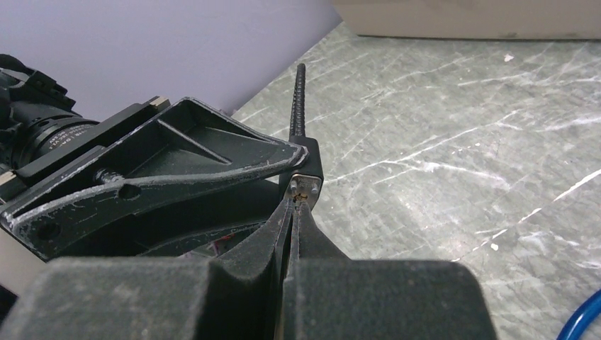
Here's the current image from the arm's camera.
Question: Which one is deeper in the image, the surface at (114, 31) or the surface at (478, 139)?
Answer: the surface at (114, 31)

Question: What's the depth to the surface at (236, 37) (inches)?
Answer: about 24.5 inches

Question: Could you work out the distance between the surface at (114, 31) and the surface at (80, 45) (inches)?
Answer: about 2.5 inches

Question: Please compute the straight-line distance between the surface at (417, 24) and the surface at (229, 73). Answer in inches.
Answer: about 15.4 inches

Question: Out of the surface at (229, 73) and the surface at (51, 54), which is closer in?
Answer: the surface at (51, 54)

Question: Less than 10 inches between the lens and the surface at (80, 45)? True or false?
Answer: false

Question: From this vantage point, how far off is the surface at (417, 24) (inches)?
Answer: about 18.6 inches

